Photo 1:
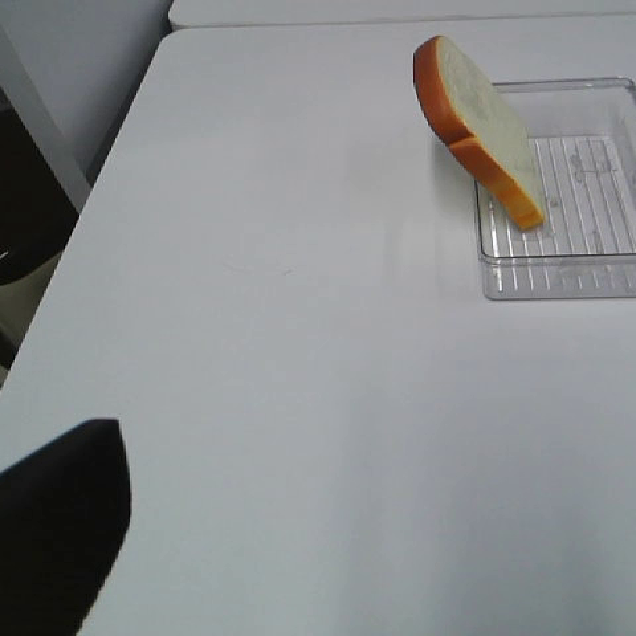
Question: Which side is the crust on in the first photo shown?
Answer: right

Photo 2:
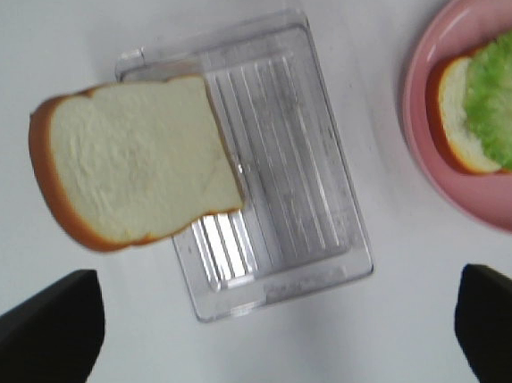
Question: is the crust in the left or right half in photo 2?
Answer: left

